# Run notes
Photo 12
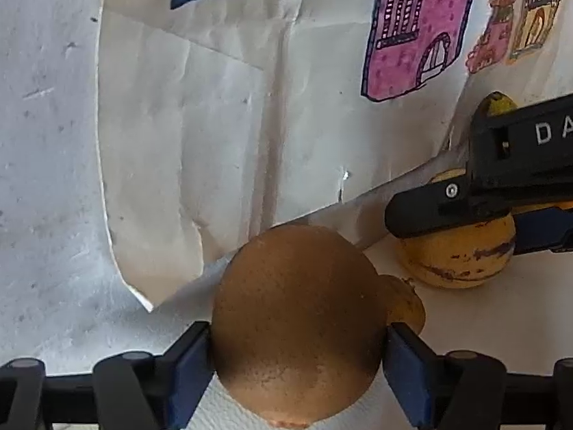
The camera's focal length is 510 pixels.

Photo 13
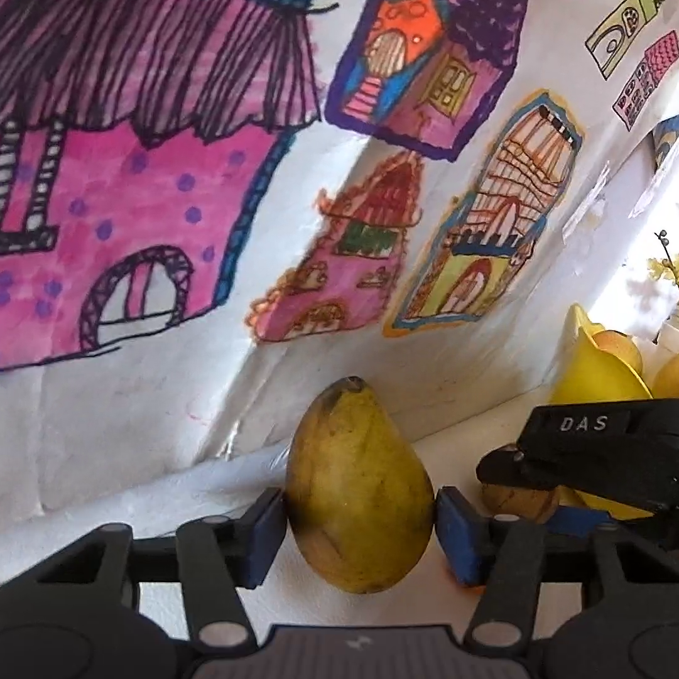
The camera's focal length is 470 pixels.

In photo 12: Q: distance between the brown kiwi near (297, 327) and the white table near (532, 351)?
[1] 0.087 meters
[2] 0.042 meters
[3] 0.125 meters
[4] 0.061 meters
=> 3
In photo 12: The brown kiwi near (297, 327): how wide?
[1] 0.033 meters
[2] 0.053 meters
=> 2
